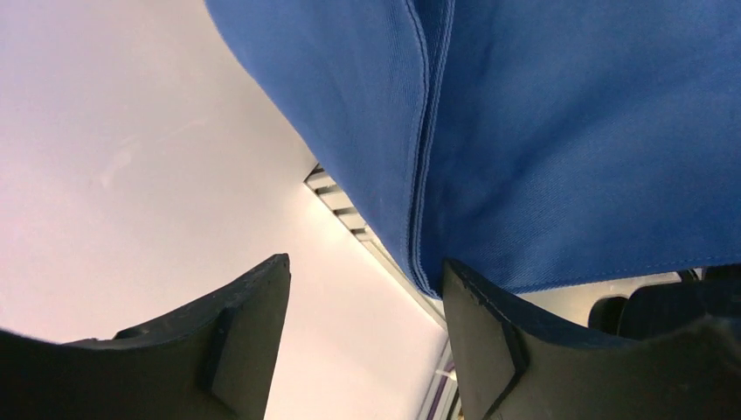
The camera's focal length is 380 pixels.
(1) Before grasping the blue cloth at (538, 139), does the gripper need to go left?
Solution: no
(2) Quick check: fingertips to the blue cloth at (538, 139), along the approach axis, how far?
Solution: 3.0cm
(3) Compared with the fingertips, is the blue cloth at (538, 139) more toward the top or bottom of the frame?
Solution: top
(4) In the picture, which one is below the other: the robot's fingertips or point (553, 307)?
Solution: point (553, 307)
